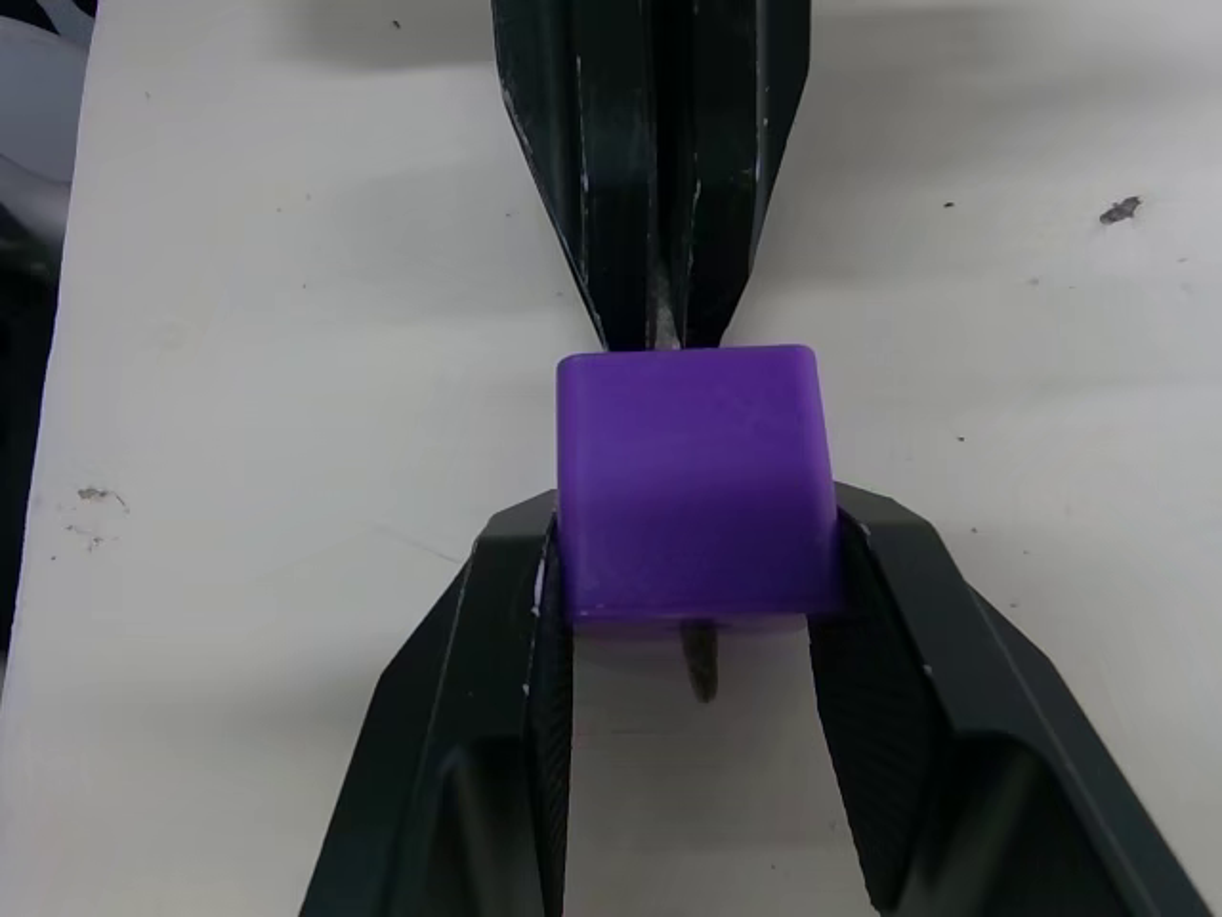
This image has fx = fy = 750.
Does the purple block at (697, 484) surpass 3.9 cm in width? Nope
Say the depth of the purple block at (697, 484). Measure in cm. 7.6 cm
